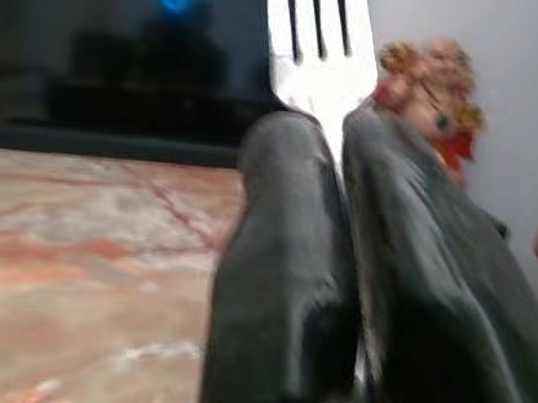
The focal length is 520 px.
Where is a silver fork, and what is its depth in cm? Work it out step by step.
Location: (326, 87)
Opposite edges: (271, 60), (372, 47)
Apparent size = sqrt((372 - 271)^2 + (60 - 47)^2) = 102 px
Actual size: about 2.3 cm
Distance from the camera = focal length * actual size / apparent size = 520 * 2.3 / 102 = 11.7 cm
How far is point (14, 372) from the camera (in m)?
0.34
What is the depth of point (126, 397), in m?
0.33
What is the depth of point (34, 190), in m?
0.72
